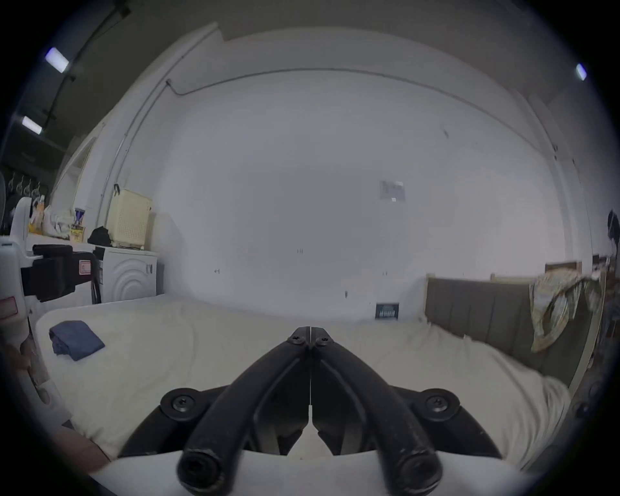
(1) Could you work out the distance between the surface at <320, 223> and the surface at <201, 230>? Answer in a sentence.
Solution: It comes to 0.98 m.
(2) What's the distance between the surface at <321, 124> and the surface at <349, 164>? Answer in a sentence.
Solution: It comes to 0.50 m.
(3) camera to the surface at <201, 230> distance pls
Tell me briefly.
Solution: Roughly 1.35 m from the viewpoint.
(4) Can you tell how much farther the camera is from the surface at <321, 124> than from the surface at <324, 397>? Answer in a sentence.
Solution: I'd say 1.33 m.
(5) Does the camera see the surface at <354, 196> at a greater distance than the surface at <221, 383>? Answer yes or no.
Solution: yes
